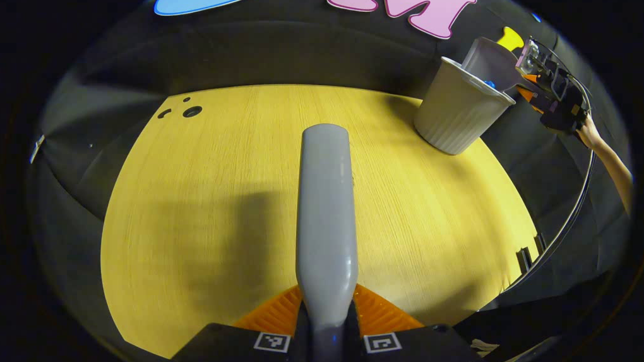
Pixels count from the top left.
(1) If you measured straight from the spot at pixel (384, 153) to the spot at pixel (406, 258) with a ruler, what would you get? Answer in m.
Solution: I'd say 0.240 m.
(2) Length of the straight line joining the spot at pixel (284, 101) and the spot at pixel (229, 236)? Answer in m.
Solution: Around 0.385 m.
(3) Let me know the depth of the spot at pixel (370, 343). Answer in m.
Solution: I'd say 0.056 m.
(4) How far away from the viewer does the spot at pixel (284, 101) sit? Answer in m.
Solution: 0.468 m.
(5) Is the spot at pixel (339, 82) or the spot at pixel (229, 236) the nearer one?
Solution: The spot at pixel (229, 236) is closer to the camera.
